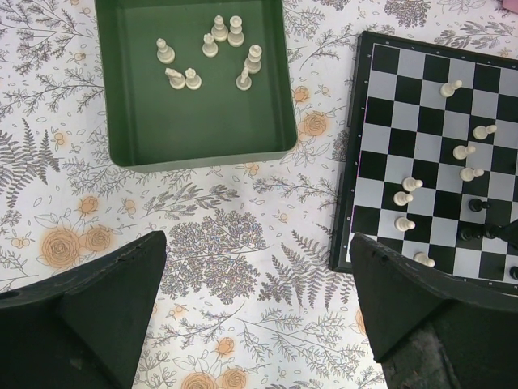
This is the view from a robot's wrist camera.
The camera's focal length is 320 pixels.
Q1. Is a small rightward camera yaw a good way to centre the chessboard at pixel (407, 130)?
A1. yes

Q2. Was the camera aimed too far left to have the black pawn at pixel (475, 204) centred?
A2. yes

